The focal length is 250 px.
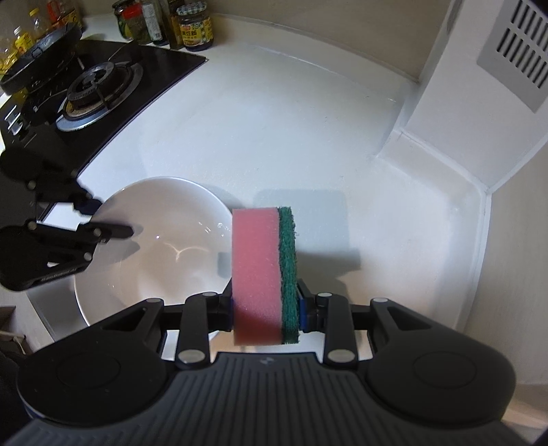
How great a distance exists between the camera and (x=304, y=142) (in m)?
0.313

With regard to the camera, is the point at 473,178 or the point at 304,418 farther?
the point at 473,178

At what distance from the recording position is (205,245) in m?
0.217

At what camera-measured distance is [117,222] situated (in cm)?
18.8

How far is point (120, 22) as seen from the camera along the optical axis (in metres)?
0.432

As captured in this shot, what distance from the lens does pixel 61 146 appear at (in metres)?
0.327

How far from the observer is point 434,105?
21.7 centimetres

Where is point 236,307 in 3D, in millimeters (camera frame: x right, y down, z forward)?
(-12, 36, 102)

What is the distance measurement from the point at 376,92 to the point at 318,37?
0.138 meters

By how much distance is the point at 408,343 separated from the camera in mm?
56

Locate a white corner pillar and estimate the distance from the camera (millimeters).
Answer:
(462, 85), 177 millimeters

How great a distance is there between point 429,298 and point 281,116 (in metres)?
0.293

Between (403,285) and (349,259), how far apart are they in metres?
0.066

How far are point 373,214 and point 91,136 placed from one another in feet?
1.403

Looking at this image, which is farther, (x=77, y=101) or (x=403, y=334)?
(x=77, y=101)

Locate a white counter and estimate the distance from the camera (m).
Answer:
(291, 137), 0.318 m

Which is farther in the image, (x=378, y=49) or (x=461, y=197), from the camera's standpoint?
(x=378, y=49)

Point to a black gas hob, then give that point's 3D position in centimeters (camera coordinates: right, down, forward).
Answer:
(99, 82), at (-29.7, -24.5, 33.9)

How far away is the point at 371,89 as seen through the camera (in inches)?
14.41

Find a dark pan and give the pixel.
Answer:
(37, 58)

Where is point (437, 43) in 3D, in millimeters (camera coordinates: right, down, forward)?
(223, -229, 218)
